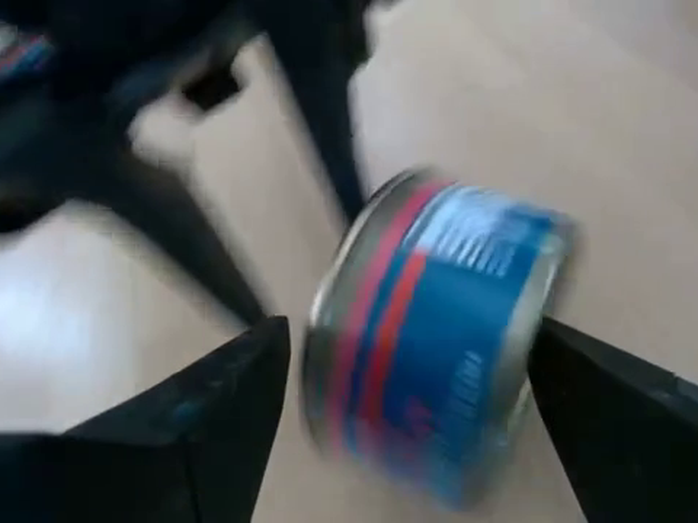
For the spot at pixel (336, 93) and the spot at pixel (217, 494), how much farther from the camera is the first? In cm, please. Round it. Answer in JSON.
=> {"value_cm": 6}
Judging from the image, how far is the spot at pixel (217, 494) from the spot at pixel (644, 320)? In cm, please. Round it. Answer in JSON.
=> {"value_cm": 15}
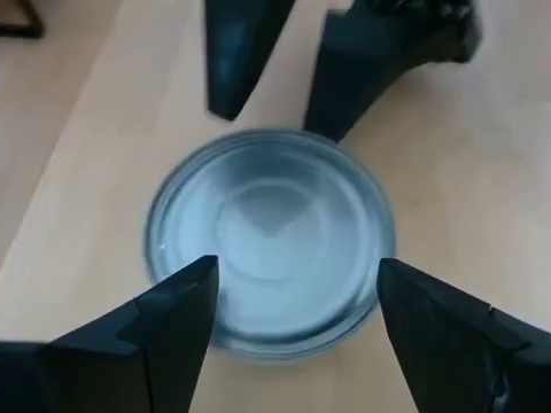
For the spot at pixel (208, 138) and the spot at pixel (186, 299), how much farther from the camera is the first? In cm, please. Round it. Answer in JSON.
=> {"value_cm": 11}
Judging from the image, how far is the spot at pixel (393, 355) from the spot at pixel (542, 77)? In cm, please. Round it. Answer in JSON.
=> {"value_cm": 18}
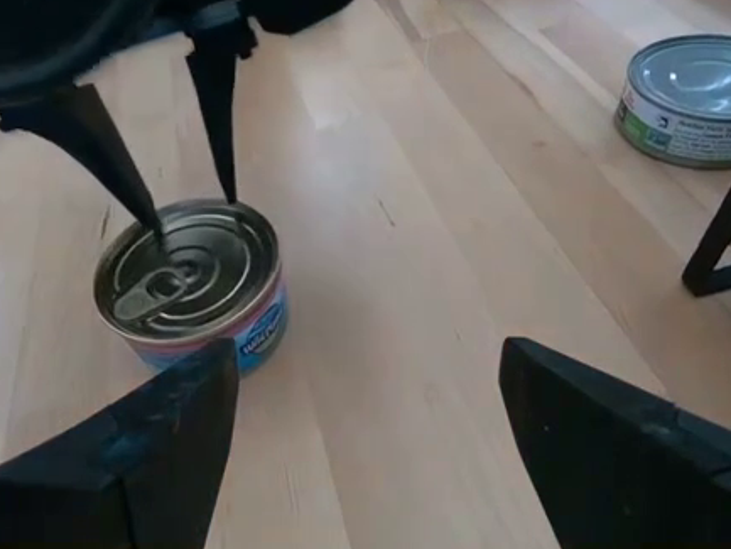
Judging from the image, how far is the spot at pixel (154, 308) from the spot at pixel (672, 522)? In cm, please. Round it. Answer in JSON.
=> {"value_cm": 21}
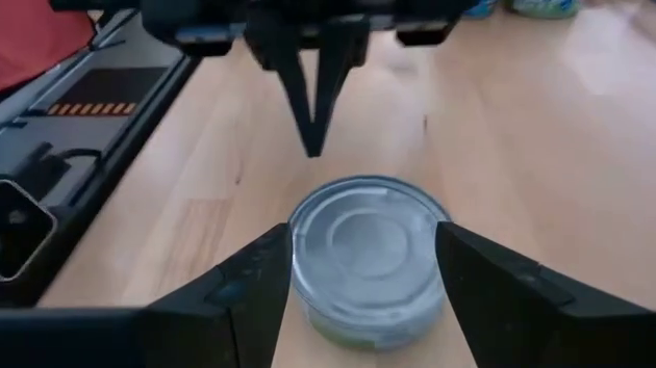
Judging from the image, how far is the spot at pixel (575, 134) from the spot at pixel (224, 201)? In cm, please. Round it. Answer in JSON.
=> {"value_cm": 27}
